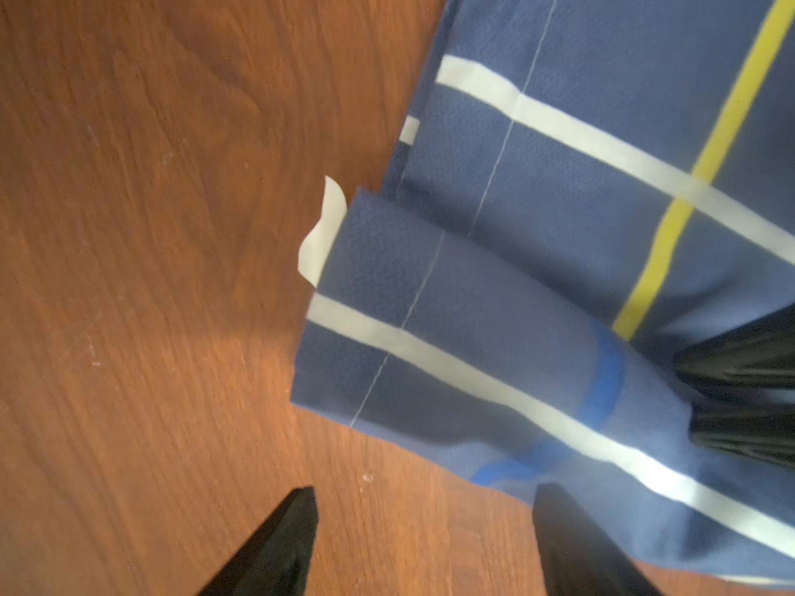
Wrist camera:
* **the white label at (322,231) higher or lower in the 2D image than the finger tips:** Higher
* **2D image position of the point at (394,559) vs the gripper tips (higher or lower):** Lower
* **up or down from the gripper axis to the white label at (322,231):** Up
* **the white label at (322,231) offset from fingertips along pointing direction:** 6.9 cm
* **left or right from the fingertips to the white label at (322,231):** Left
